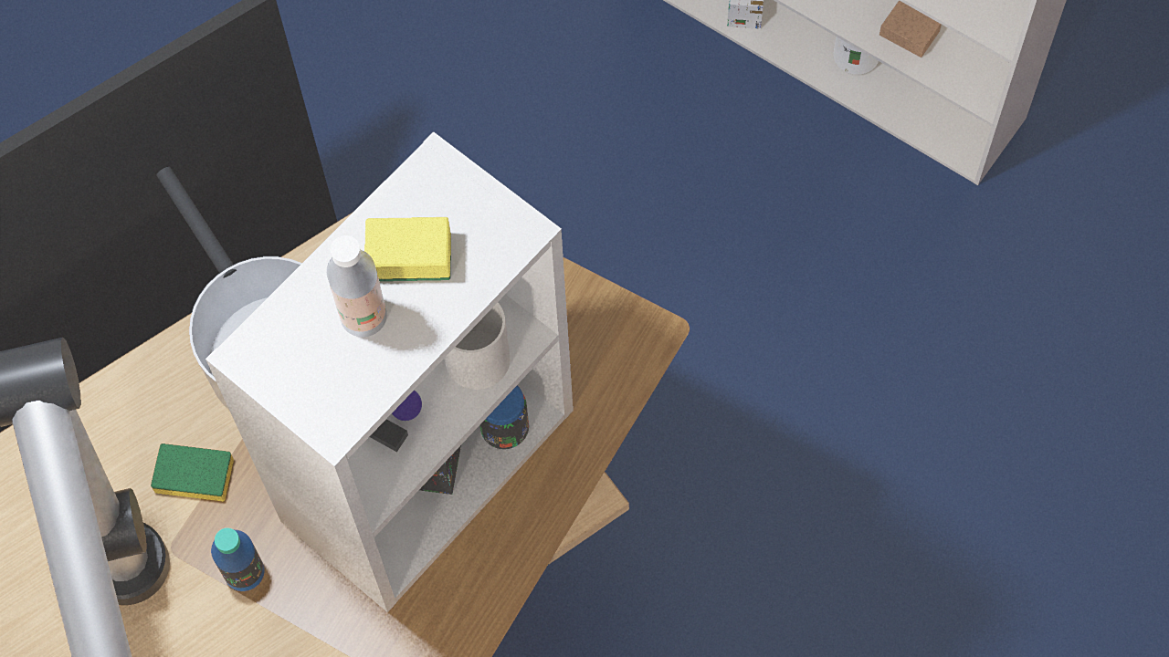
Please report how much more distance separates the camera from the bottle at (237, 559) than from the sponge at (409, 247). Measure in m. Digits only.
0.36
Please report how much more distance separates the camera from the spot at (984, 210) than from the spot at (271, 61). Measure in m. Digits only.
0.73
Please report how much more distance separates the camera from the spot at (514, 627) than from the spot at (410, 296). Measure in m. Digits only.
1.18
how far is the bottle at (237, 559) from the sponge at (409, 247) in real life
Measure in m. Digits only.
0.58
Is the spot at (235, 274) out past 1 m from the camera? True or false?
true
